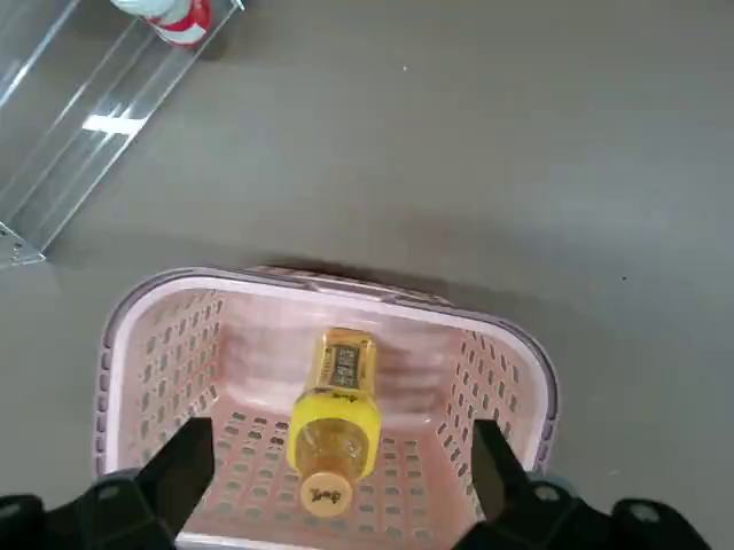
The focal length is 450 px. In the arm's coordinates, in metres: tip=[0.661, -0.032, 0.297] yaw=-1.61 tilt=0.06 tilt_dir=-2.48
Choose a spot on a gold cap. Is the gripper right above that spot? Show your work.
Gold cap: at (325, 489)
Going straight down, the gripper lands at: (354, 281)
Gap right in the image ≈ -0.015 m
Gap up in the image ≈ -0.080 m
Image right, in the arm's axes = (cos(yaw), sin(yaw)) = (cos(-1.61), sin(-1.61)) = (-0.039, -0.999)
Image up, in the arm's axes = (-sin(yaw), cos(yaw)) = (0.999, -0.039)
Move = gap right × image right + gap up × image up = -0.015 × (-0.039, -0.999) + (-0.080) × (0.999, -0.039) = (-0.079, 0.018) m
New position = tip + move = (0.661, -0.032) + (-0.079, 0.018) = (0.582, -0.014) m
Length of the move = √((-0.079)² + 0.018²) = 0.081 m
Lined up (within 0.02 m)? 0.081 ≥ 0.02, so no
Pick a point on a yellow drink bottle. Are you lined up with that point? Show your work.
Yellow drink bottle: at (335, 421)
Going straight down, the gripper lands at: (354, 281)
Gap right in the image ≈ -0.012 m
Gap up in the image ≈ -0.060 m
Image right, in the arm's axes = (cos(yaw), sin(yaw)) = (cos(-1.61), sin(-1.61)) = (-0.039, -0.999)
Image up, in the arm's axes = (-sin(yaw), cos(yaw)) = (0.999, -0.039)
Move = gap right × image right + gap up × image up = -0.012 × (-0.039, -0.999) + (-0.060) × (0.999, -0.039) = (-0.059, 0.014) m
New position = tip + move = (0.661, -0.032) + (-0.059, 0.014) = (0.602, -0.018) m
Length of the move = √((-0.059)² + 0.014²) = 0.061 m
Lined up (within 0.02 m)? 0.061 ≥ 0.02, so no
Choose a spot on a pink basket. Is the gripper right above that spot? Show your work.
Pink basket: at (210, 343)
Going straight down, the gripper lands at: (354, 281)
Gap right in the image ≈ -0.138 m
Gap up in the image ≈ -0.051 m
Image right, in the arm's axes = (cos(yaw), sin(yaw)) = (cos(-1.61), sin(-1.61)) = (-0.039, -0.999)
Image up, in the arm's axes = (-sin(yaw), cos(yaw)) = (0.999, -0.039)
Move = gap right × image right + gap up × image up = -0.138 × (-0.039, -0.999) + (-0.051) × (0.999, -0.039) = (-0.046, 0.140) m
New position = tip + move = (0.661, -0.032) + (-0.046, 0.140) = (0.615, 0.108) m
Length of the move = √((-0.046)² + 0.140²) = 0.147 m
Lined up (within 0.02 m)? 0.147 ≥ 0.02, so no
